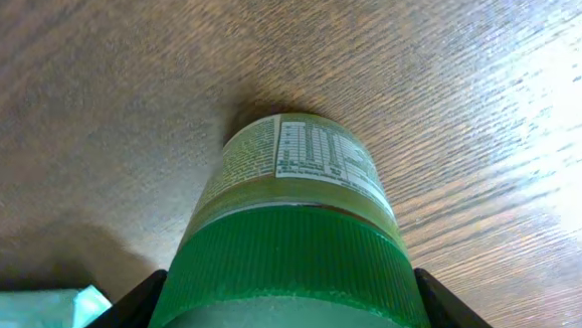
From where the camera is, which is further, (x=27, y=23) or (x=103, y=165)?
(x=103, y=165)

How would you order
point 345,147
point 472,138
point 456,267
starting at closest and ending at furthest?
point 345,147 < point 472,138 < point 456,267

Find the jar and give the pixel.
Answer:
(298, 170)

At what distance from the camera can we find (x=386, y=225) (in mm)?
85

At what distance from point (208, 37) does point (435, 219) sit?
0.124m

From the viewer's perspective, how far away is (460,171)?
5.43 inches

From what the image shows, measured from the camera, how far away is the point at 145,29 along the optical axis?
0.368ft

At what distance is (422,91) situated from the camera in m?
0.121

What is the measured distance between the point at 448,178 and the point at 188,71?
114 millimetres

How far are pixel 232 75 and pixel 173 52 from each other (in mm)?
22

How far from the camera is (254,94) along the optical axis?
0.123 meters

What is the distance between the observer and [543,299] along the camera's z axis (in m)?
0.177

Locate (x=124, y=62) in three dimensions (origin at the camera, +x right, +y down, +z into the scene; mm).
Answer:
(-61, -37, 118)

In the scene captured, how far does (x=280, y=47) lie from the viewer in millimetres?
115

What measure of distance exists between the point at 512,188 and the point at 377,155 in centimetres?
6.2

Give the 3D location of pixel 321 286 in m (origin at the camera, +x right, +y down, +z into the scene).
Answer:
(0.006, 0.023, 0.060)

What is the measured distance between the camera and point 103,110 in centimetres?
12.8
